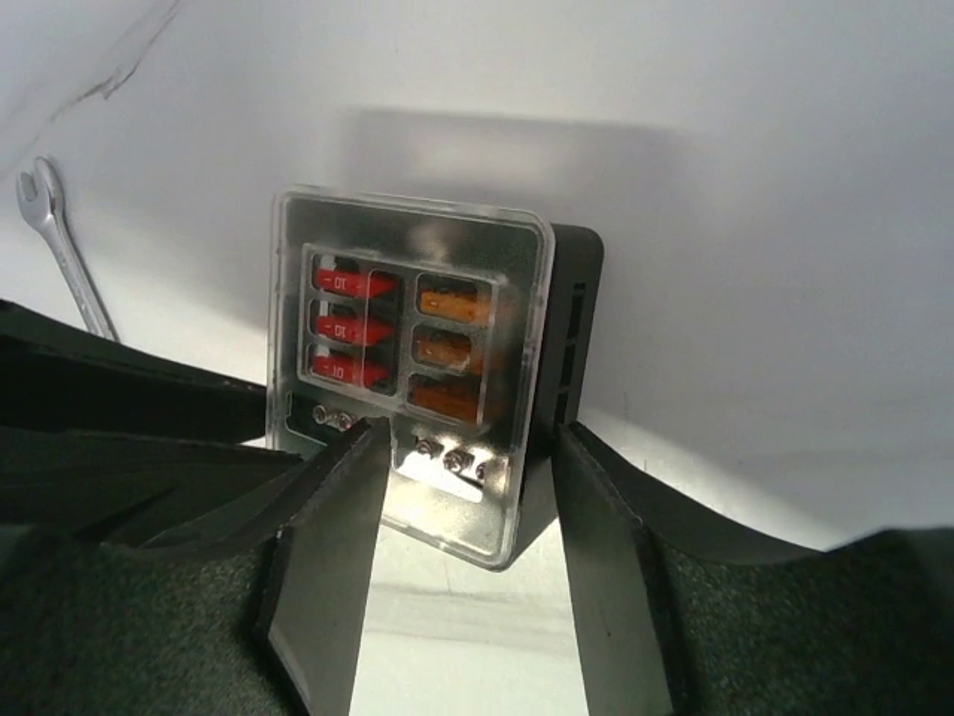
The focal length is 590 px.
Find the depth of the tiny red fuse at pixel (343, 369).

Approx. 0.162 m.

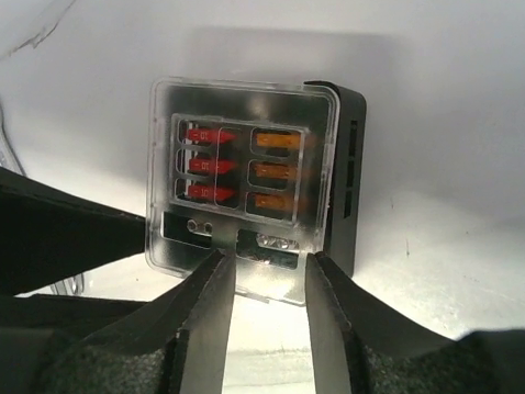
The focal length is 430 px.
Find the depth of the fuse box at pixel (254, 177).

Approx. 0.176 m.

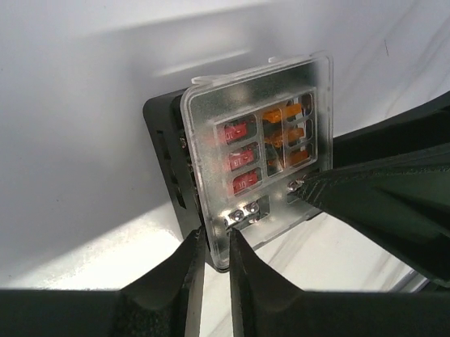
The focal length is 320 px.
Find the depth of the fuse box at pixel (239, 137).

Approx. 0.128 m.

